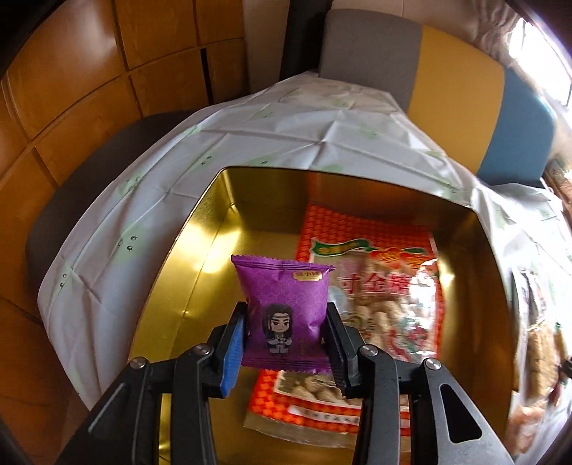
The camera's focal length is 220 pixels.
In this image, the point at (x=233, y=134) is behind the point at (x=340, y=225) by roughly 4.9 in.
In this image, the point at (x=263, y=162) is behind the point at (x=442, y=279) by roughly 4.1 in.
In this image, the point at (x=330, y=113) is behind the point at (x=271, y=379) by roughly 8.2 in.
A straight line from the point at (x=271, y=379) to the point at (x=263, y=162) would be 9.9 in long.
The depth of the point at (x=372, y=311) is 5.9 in.
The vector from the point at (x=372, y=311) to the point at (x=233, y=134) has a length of 13.2 in.
